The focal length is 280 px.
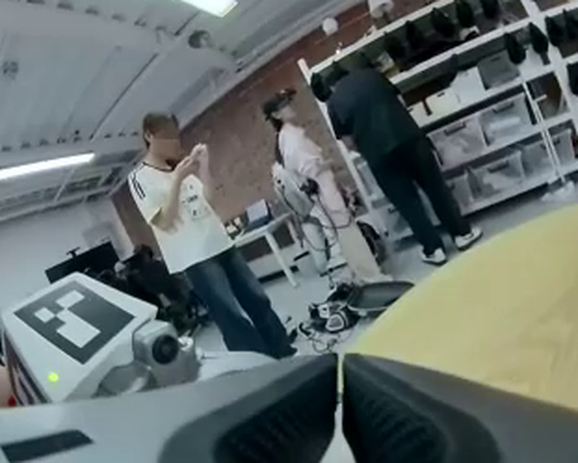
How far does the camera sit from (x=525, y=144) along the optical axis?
1756 millimetres

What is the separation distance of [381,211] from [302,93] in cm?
167.0

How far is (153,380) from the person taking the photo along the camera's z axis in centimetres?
15.6

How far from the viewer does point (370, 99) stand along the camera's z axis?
1.659 meters

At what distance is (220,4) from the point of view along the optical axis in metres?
1.812

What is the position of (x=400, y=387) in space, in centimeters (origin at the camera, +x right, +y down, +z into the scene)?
(3.8, 5.7, 8.8)

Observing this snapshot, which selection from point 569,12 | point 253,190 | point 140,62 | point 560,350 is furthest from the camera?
point 253,190

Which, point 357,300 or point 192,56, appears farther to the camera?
point 192,56

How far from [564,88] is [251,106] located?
3317 millimetres

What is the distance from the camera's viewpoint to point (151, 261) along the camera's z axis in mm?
2821

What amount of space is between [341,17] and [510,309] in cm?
336.9

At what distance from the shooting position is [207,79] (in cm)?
341.0

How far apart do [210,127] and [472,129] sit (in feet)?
10.621

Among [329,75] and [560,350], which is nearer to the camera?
[560,350]

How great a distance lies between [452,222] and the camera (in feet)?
5.792

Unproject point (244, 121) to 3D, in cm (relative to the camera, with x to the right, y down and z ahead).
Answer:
(-60.3, -139.4, 347.6)

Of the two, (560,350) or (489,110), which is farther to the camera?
(489,110)

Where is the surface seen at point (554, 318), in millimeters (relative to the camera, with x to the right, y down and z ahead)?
(227, 82, 172)

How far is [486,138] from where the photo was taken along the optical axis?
1.798 meters

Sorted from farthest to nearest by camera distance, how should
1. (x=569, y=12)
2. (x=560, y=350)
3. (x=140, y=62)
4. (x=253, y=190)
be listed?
(x=253, y=190) → (x=140, y=62) → (x=569, y=12) → (x=560, y=350)

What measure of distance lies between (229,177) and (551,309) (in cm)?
390.9

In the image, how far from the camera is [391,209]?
2.445 metres

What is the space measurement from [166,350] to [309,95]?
3.267 metres
